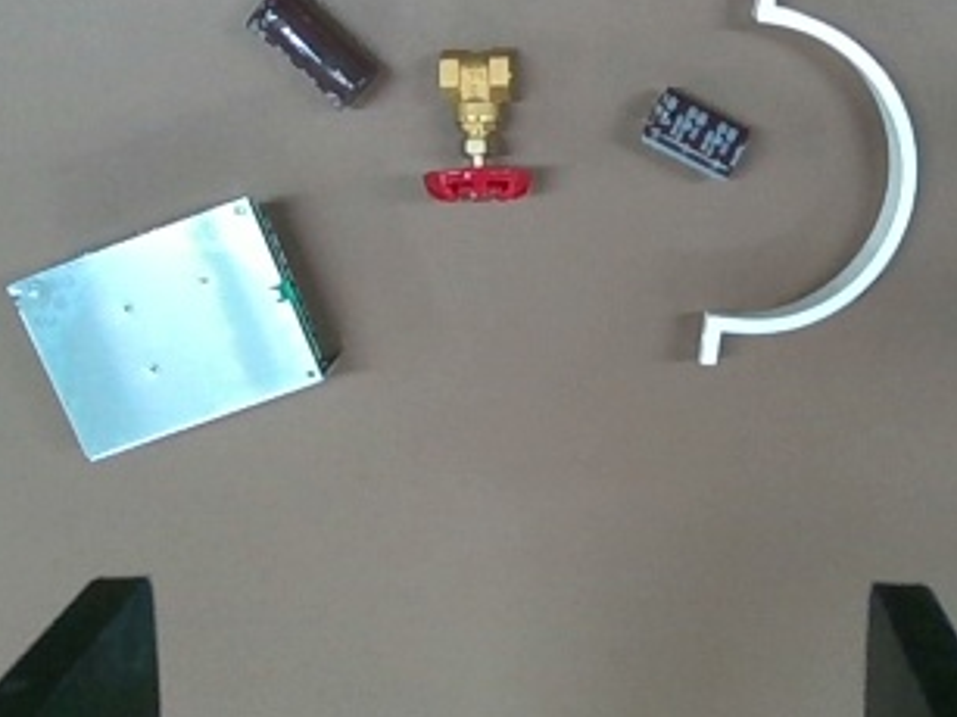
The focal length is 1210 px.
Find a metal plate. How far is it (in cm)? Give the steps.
Pixel: (173, 328)
Endpoints: (50, 374), (296, 284)
Size in the image = √((296 - 50)² + (374 - 284)²) = 262 px
True size ≈ 13.2 cm
Distance = focal length × true size / size in the image = 1210 × 13.2 / 262 = 61.0 cm
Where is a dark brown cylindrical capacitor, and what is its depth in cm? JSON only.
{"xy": [297, 26], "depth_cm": 58.0}
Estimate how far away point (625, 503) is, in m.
0.647
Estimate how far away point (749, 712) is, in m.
0.667
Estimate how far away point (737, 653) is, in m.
0.661
